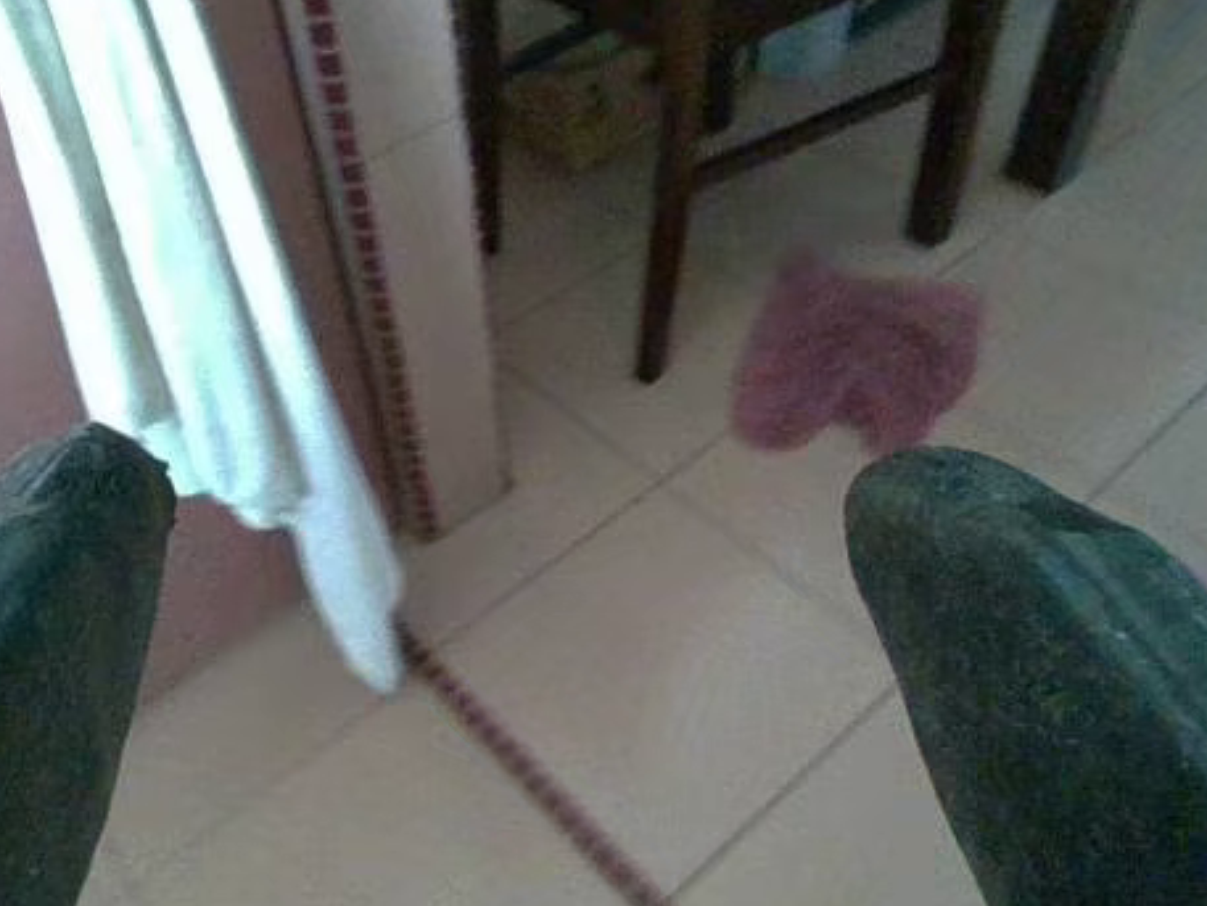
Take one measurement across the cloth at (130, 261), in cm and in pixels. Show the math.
True size ≈ 12.2 cm
Opposite edges: (53, 289), (267, 214)
Apparent size = sqrt((267 - 53)^2 + (289 - 214)^2) = 227 px
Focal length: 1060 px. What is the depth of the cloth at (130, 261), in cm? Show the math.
Distance = focal length * true size / apparent size = 1060 * 12.2 / 227 = 57.0 cm
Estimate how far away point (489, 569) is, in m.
1.061
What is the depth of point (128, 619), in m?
0.085
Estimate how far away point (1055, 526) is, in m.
0.076
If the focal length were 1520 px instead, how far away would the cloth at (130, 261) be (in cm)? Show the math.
Distance = focal length * true size / apparent size = 1520 * 12.2 / 227 = 81.7 cm
